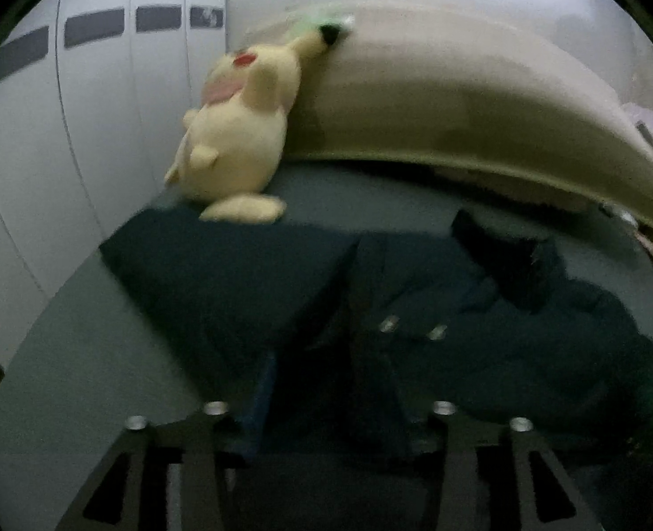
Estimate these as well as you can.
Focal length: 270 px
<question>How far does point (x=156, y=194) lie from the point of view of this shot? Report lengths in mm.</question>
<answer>1197 mm</answer>
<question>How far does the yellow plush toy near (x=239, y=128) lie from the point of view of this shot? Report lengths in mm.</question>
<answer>312 mm</answer>
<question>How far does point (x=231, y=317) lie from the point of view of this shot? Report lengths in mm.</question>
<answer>155 mm</answer>
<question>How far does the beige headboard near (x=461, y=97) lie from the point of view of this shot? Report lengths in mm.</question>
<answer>366 mm</answer>
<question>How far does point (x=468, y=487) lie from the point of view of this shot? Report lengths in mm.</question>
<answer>41 mm</answer>
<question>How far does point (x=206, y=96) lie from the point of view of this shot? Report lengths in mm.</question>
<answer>337 mm</answer>
